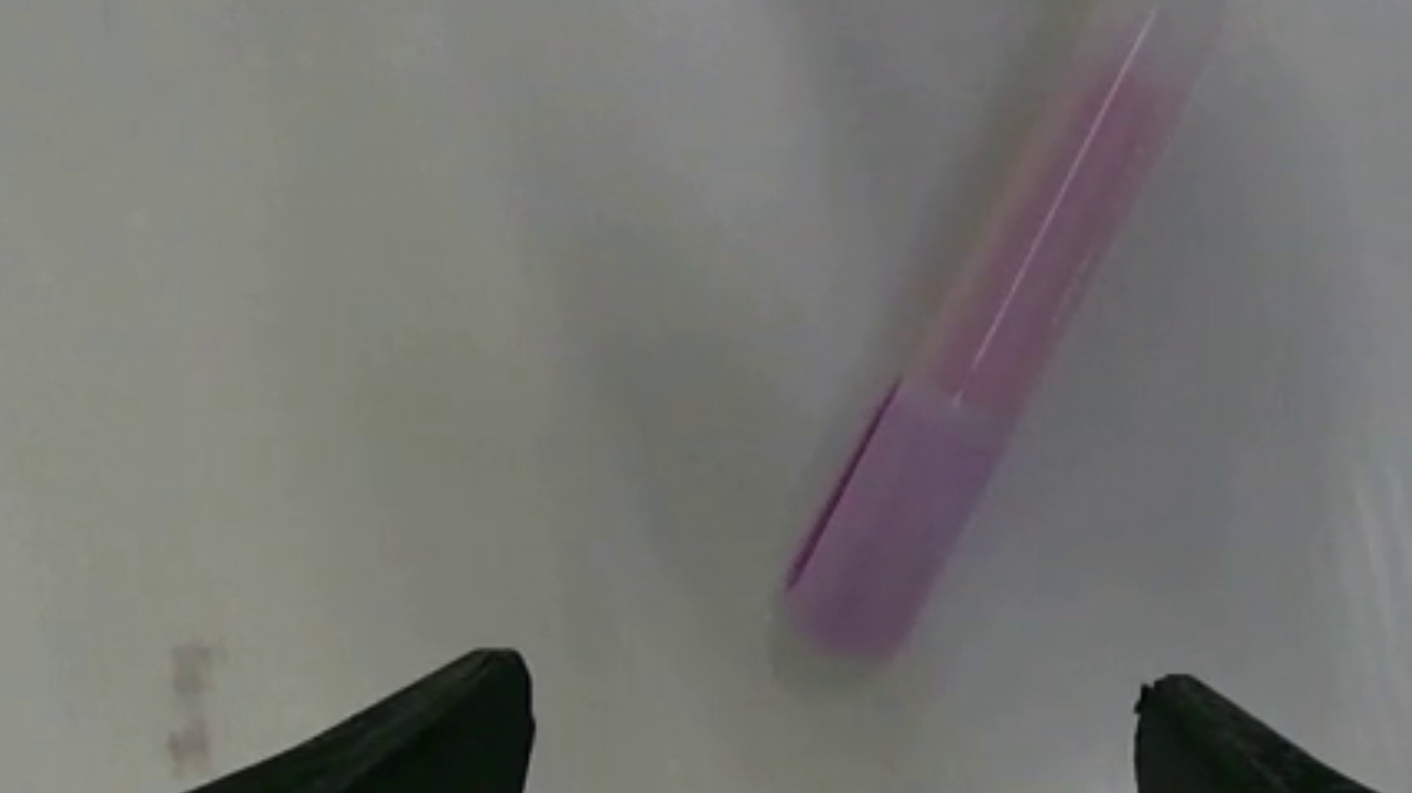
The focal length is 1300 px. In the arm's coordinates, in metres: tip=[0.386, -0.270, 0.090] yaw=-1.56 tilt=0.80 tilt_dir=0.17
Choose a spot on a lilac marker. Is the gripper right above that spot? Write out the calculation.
Lilac marker: pixel (891, 523)
Where the gripper would land: (908, 619)
Error right in the picture ≈ -0.002 m
Error up in the picture ≈ 0.016 m
Picture right, in the arm's axes = (cos(yaw), sin(yaw)) = (cos(-1.56), sin(-1.56)) = (0.011, -1.000)
Picture up, in the arm's axes = (-sin(yaw), cos(yaw)) = (1.000, 0.011)
Move = error right × picture right + error up × picture up = -0.002 × (0.011, -1.000) + 0.016 × (1.000, 0.011) = (0.016, 0.002) m
Goal = tip + move = (0.386, -0.270) + (0.016, 0.002) = (0.402, -0.268) m
Length of the move = √(0.016² + 0.002²) = 0.016 m
Lined up (within 0.02 m)? 0.016 < 0.02, so yes
